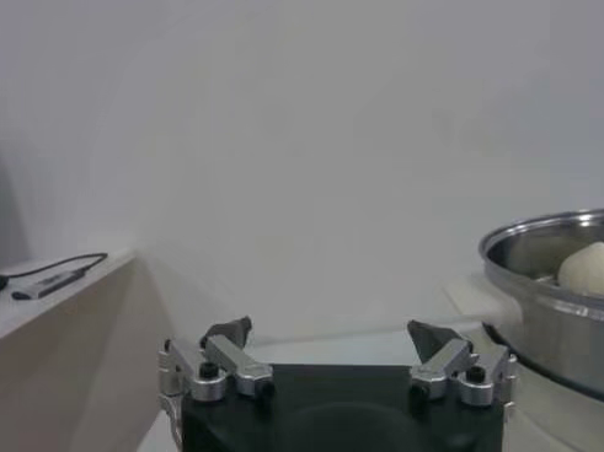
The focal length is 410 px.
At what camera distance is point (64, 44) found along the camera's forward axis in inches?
26.32

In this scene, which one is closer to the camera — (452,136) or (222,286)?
(452,136)

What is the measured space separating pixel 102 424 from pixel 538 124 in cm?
96.4

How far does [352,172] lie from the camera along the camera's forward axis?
2.182ft

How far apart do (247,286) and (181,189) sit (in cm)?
20.3

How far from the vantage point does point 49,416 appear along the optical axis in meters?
0.81

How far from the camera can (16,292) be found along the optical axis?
0.51 meters

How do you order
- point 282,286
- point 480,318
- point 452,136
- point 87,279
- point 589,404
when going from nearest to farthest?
point 589,404 < point 480,318 < point 87,279 < point 452,136 < point 282,286

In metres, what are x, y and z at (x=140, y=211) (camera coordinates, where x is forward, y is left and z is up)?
(0.709, 0.279, 0.024)

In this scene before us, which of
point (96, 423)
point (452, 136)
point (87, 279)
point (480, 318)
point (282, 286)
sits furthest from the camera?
point (96, 423)

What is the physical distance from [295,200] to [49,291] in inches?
14.56

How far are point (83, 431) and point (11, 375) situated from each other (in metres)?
0.18

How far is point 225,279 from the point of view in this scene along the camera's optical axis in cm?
71.9

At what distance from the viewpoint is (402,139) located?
0.65 metres

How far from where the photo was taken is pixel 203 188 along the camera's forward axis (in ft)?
2.27

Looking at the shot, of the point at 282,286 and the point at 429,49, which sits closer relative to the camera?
the point at 429,49

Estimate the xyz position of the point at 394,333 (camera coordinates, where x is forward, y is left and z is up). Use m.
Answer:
(0.690, -0.159, -0.185)

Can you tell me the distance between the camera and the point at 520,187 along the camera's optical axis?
647 millimetres

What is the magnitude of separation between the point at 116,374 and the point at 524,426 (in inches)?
27.92

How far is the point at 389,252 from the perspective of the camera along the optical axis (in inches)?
26.96

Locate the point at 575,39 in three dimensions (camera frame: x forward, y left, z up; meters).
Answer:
(0.601, -0.418, 0.285)

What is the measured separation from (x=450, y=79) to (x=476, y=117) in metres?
0.07
